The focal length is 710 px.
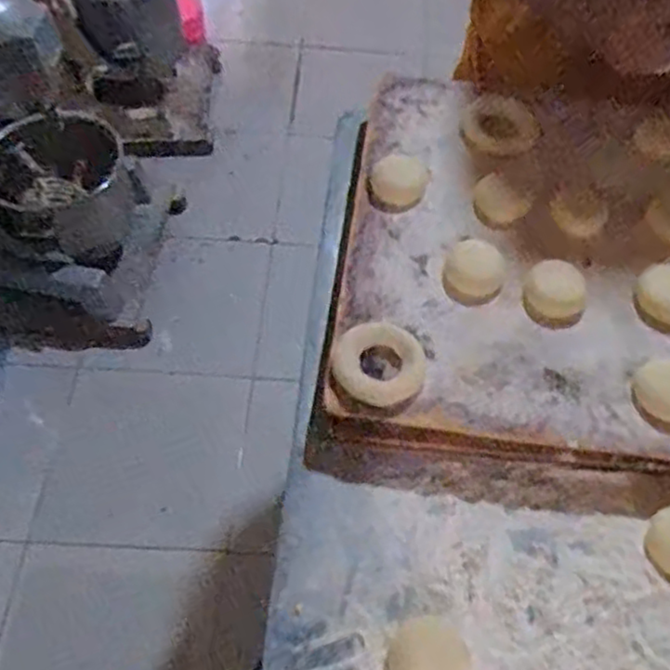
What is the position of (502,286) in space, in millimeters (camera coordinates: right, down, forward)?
(153, -44, 639)

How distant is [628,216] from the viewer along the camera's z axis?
26.51 inches

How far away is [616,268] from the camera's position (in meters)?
0.645

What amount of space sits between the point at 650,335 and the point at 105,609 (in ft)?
2.591

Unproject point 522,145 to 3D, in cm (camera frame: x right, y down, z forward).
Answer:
(19.7, -19.8, 73.1)

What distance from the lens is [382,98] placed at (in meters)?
0.781

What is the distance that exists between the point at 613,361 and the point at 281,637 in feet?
1.149

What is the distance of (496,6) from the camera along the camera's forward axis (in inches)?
36.45

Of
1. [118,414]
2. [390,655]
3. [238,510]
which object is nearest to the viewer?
[390,655]

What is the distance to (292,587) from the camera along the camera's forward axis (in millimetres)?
546

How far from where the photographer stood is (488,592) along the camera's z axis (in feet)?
1.797

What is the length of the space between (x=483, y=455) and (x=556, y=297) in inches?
6.34

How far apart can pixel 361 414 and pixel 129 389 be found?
382mm

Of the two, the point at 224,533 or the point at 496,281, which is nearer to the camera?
the point at 496,281

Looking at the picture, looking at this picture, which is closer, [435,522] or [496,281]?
[435,522]

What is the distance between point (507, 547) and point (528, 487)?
5.4 centimetres

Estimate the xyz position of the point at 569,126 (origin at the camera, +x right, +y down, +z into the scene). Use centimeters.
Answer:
(25.0, -22.1, 74.1)

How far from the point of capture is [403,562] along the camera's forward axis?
56.4 cm

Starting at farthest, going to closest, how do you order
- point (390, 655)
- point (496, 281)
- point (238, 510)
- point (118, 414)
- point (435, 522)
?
point (238, 510) → point (118, 414) → point (496, 281) → point (435, 522) → point (390, 655)

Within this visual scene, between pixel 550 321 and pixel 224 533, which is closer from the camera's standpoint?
pixel 550 321

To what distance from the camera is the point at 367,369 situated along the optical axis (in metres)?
0.600

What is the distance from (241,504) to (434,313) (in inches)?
18.14

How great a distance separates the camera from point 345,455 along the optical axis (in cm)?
59.2
